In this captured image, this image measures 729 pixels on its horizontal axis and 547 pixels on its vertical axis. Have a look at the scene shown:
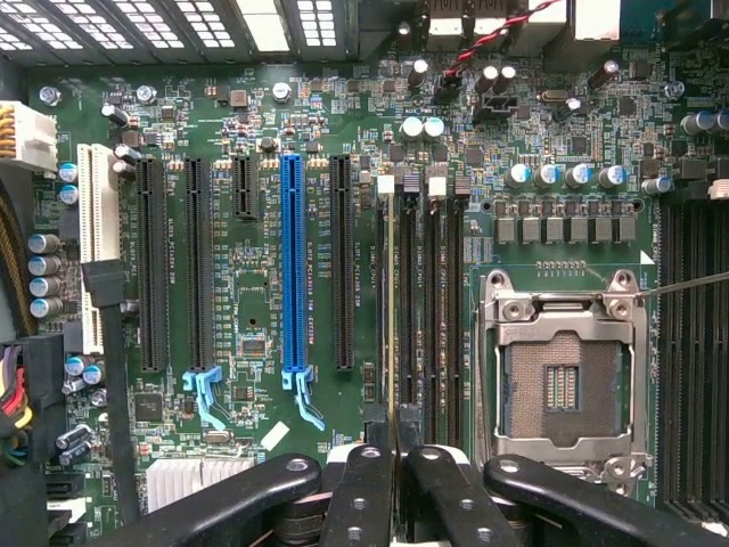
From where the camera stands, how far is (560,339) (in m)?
0.20

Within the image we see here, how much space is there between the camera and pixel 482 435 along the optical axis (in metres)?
0.20

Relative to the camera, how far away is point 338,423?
0.20 m

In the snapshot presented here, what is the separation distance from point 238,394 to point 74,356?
7.4cm

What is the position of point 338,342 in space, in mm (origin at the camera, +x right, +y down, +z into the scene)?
(-11, 28, 196)

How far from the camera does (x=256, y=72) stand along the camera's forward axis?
19.7 cm

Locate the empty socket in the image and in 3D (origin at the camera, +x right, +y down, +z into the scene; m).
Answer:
[566,382], at (0.090, 0.046, 0.198)

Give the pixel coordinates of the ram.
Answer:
(391, 320)

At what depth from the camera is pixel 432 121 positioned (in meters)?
0.19

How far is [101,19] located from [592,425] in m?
0.26

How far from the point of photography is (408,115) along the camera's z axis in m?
0.20

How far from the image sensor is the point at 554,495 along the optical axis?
0.292 feet

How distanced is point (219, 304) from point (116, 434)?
72 millimetres

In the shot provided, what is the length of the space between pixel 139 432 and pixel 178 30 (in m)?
0.17

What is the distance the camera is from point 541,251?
199mm

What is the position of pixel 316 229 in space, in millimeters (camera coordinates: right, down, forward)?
(-21, -22, 199)
